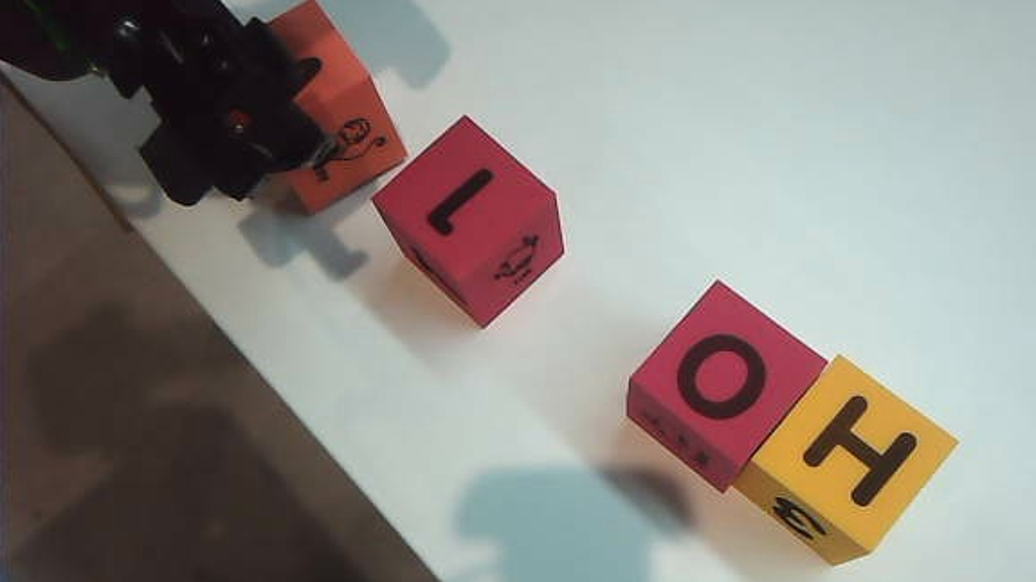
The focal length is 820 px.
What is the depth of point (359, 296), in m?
0.357
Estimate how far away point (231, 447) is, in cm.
109.7
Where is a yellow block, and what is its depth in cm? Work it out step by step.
Location: (853, 451)
Edge pixels: (791, 530), (896, 397)
Span in the image = sqrt((896 - 791)^2 + (530 - 397)^2) = 169 px
True span: about 6.2 cm
Depth = focal length * true span / span in the image = 820 * 6.2 / 169 = 30.1 cm
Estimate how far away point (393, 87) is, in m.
0.385
